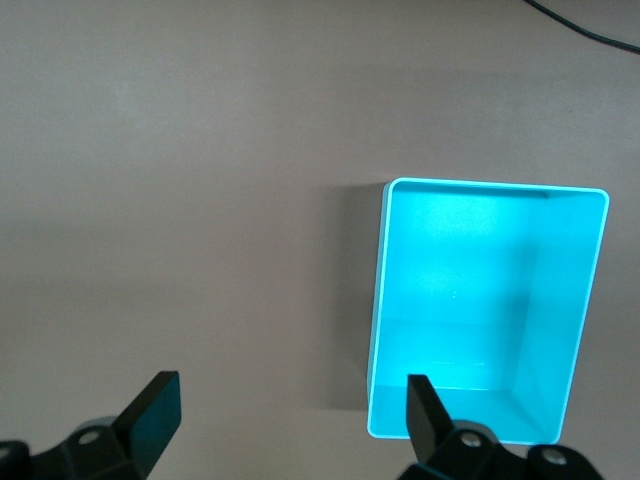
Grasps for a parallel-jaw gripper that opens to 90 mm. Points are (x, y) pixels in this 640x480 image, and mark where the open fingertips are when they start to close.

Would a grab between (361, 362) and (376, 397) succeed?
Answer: No

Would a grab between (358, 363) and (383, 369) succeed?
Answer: Yes

